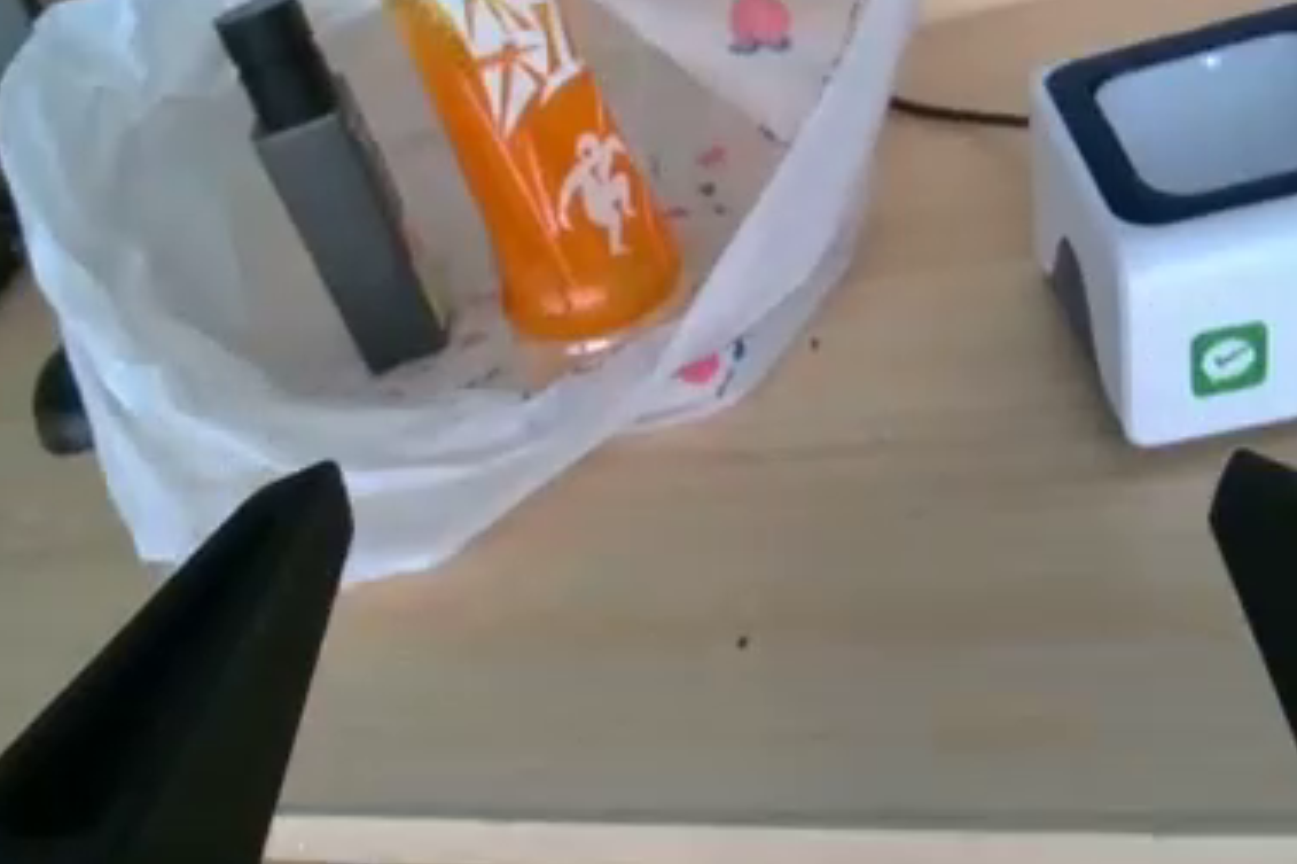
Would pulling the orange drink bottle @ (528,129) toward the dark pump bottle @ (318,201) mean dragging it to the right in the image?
no
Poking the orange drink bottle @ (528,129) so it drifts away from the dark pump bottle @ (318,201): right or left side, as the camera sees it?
left
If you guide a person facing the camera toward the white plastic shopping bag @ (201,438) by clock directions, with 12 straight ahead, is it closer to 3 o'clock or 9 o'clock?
3 o'clock
